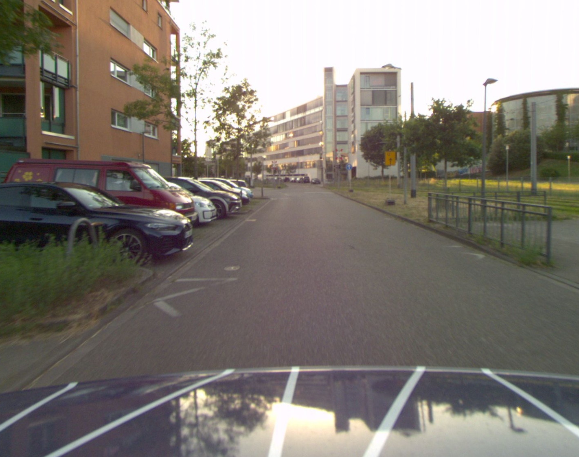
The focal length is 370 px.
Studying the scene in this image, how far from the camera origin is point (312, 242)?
9834 millimetres

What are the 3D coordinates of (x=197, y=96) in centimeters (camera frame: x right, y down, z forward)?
(-387, -558, 1512)

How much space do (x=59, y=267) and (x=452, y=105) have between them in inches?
598

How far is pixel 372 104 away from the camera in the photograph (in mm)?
76467

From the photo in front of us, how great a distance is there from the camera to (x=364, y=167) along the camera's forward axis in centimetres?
7751

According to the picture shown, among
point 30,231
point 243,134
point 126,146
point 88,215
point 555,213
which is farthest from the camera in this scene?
point 243,134

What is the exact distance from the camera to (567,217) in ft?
40.2

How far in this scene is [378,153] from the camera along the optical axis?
211 ft

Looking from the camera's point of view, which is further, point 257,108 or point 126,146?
point 257,108

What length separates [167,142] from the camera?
28324 mm

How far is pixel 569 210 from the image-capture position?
1454cm

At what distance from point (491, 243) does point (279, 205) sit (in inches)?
595

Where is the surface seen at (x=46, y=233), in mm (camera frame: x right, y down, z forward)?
(-4098, 56, 6405)

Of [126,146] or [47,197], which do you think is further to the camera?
[126,146]

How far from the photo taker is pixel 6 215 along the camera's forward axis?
6.53 m

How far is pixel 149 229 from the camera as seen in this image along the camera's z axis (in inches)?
257

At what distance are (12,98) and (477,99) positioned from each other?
1974cm

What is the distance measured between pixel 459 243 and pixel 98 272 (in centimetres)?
772

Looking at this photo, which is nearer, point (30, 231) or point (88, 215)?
point (30, 231)

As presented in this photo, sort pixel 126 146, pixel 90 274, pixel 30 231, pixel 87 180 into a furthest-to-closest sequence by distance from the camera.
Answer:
pixel 126 146 > pixel 87 180 > pixel 30 231 > pixel 90 274

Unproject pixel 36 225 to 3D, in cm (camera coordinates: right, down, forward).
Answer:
(-427, -8, 641)

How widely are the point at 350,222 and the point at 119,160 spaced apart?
1433 cm

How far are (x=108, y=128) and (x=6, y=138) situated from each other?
6.04m
